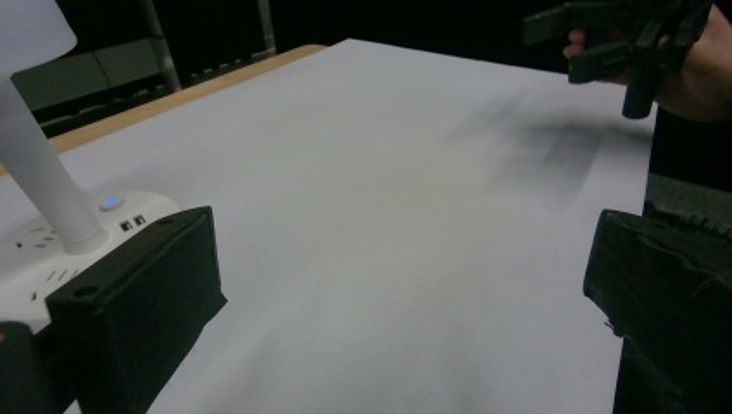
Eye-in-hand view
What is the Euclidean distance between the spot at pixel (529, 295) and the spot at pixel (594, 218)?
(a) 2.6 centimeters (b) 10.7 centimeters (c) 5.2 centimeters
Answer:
(b)
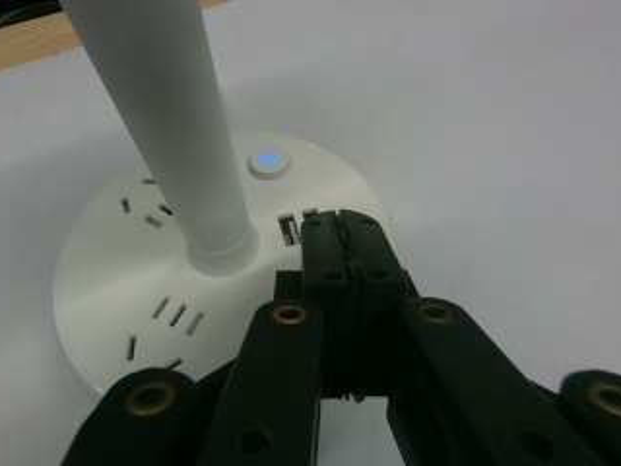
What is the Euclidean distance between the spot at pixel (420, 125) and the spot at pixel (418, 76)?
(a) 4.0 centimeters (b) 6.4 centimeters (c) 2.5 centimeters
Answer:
(a)
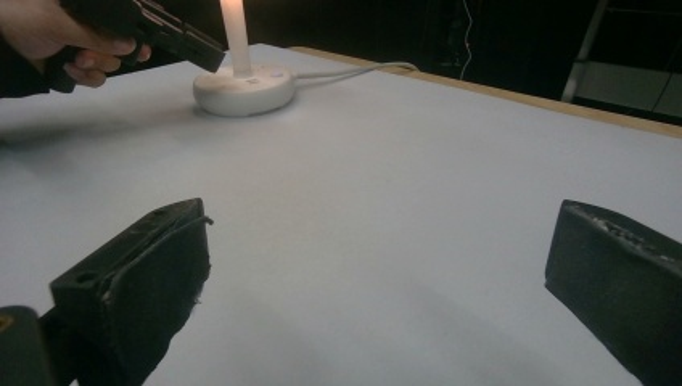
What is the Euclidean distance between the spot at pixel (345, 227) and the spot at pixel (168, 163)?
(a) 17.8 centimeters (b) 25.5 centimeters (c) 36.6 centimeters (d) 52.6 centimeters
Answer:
(a)
